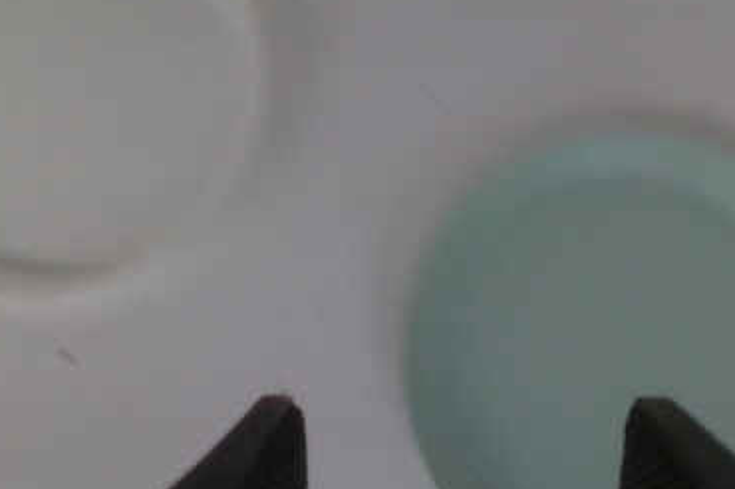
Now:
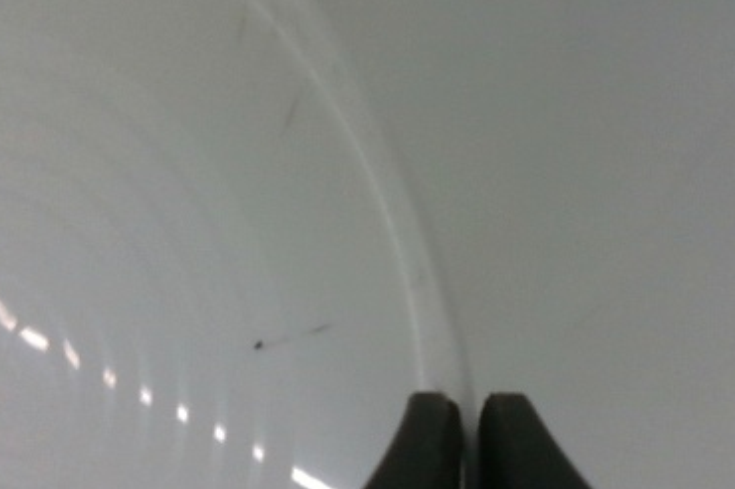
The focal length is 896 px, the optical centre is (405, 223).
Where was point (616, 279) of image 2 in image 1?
[168, 273]
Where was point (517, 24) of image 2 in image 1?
[113, 154]
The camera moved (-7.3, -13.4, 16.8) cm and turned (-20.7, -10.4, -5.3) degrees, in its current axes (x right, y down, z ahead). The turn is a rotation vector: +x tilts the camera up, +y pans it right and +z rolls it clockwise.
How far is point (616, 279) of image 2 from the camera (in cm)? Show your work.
Match in image 1: (168, 273)
Lens distortion: small
Corrected for the turn = (168, 273) rotated by (20.7, 10.4, 5.3) degrees = (342, -72)
Disparity in y = -72 - 279 = -351 px
Pixels from centre = -72 - 223 = -295 px
Depth = (focal length × move down - pixels from centre × move ahead) / disparity = (896 × (-13.4) - (-295) × 16.8) / (-351) = (-12006.4 - (-4956)) / (-351) = -7050.4 / (-351) = 20.1 cm
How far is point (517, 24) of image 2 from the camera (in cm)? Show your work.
Match in image 1: (113, 154)
Lens distortion: small
Corrected for the turn = (113, 154) rotated by (20.7, 10.4, 5.3) degrees = (289, -208)
Disparity in y = -208 - 24 = -232 px
Pixels from centre = -208 - 223 = -431 px
Depth = (focal length × move down - pixels from centre × move ahead) / disparity = (896 × (-13.4) - (-431) × 16.8) / (-232) = (-12006.4 - (-7240.8)) / (-232) = -4765.6 / (-232) = 20.5 cm
